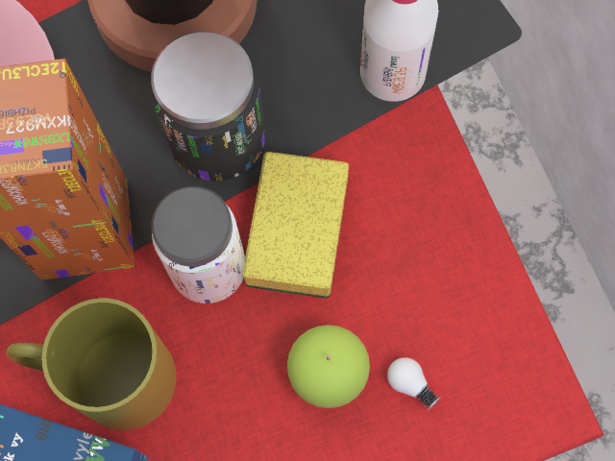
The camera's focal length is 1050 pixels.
Looking at this photo, what's the depth of the bulb near column 410, row 380 (millimeters)?
773 millimetres
What distance separates the jar near column 198, row 244 from the mug near column 104, row 364 (millimeters)?
151 millimetres
What depth does the camera see the mug near column 104, row 364 at (millimeters)?
801 millimetres
How much distance lies between the bulb near column 410, row 380 and the box near column 59, row 177, point to point (millimeters)?
302 millimetres
Tell me the distance from the viewpoint to the box near column 59, row 177. I need it in millimeters.
633 millimetres
Could you figure out which of the spot at column 550, row 303 and the jar near column 198, row 244 is farther away?
the spot at column 550, row 303
how far away is the spot at column 83, row 218 from the camera in this shot
I need it in millimeters.
706 millimetres
i need the depth for the spot at column 72, row 269
I need it in millimeters.
809 millimetres
